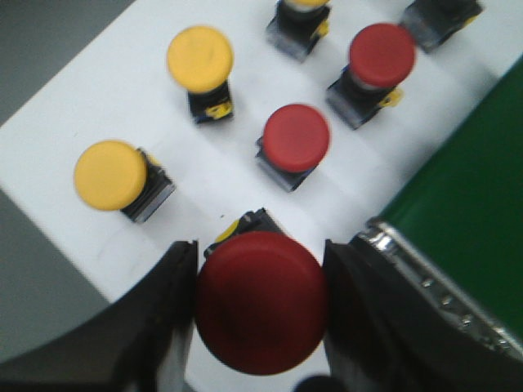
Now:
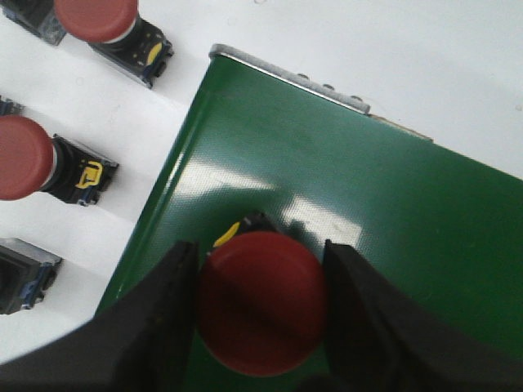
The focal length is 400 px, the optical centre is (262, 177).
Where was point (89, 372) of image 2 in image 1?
on the gripper
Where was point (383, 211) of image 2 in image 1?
out of view
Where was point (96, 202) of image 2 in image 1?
[357, 128]
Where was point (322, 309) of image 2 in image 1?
on the gripper
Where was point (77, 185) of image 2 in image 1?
[377, 104]
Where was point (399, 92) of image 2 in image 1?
out of view
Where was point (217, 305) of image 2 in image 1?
moved
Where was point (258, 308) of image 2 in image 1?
moved
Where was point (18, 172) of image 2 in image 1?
[386, 70]
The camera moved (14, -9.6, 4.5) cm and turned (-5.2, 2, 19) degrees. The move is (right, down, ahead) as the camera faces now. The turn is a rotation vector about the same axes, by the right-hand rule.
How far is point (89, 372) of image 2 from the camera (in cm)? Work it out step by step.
In image 1: it moves with the camera, so can't triangulate
Depth by eye ≈ 5.7 cm
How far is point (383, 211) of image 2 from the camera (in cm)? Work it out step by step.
In image 1: out of view, so can't triangulate
Depth by eye ≈ 18.0 cm
